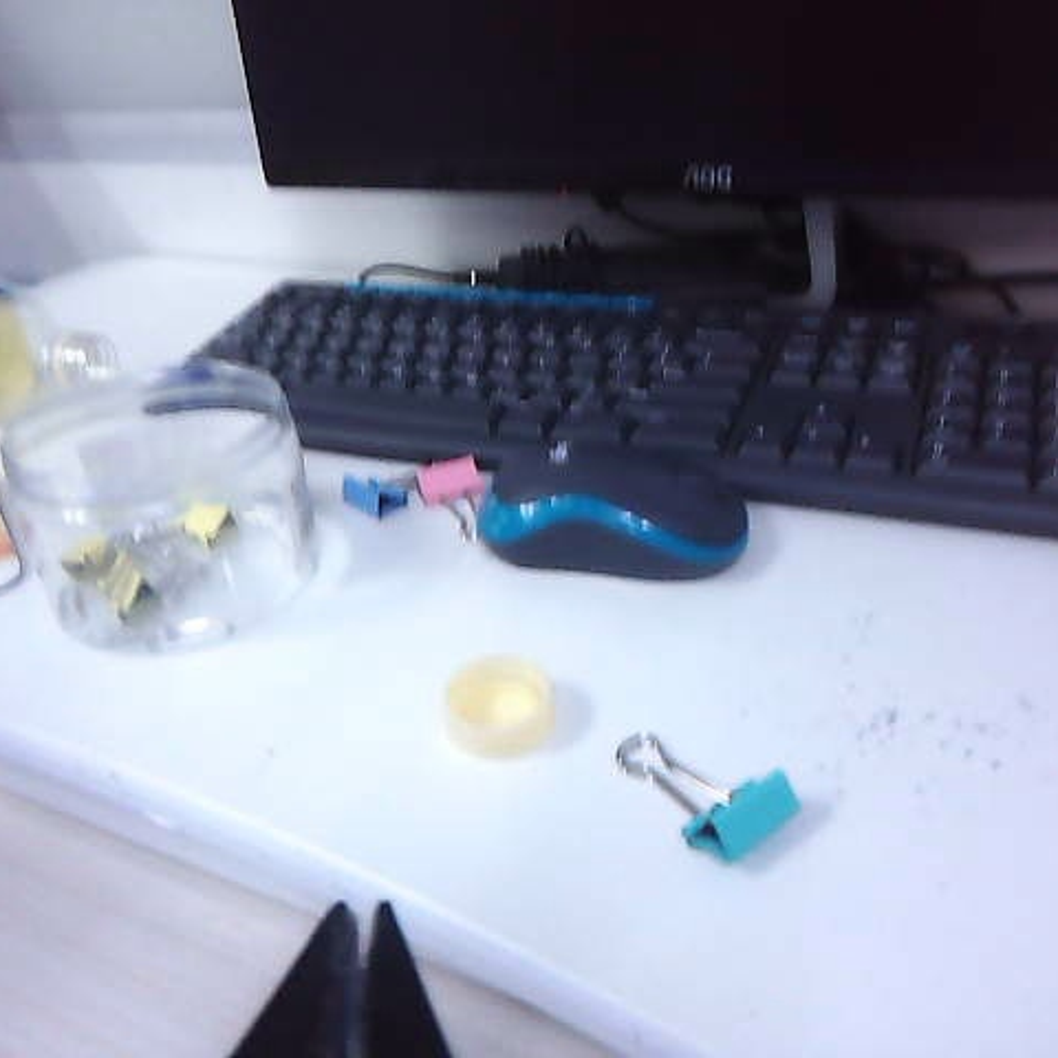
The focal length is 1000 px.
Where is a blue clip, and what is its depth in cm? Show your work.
Location: (373, 497)
Edge pixels: (343, 491), (403, 504)
Apparent size = sqrt((403 - 343)**2 + (504 - 491)**2) = 61 px
Physical size ~ 2.6 cm
Depth = focal length * physical size / apparent size = 1000 * 2.6 / 61 = 42.6 cm
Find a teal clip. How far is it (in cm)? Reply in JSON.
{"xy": [750, 814], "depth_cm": 24.4}
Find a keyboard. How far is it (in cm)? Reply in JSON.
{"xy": [1010, 428], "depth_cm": 37.1}
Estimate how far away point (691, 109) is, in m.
0.462
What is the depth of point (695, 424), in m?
0.404
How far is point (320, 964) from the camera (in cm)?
8.5
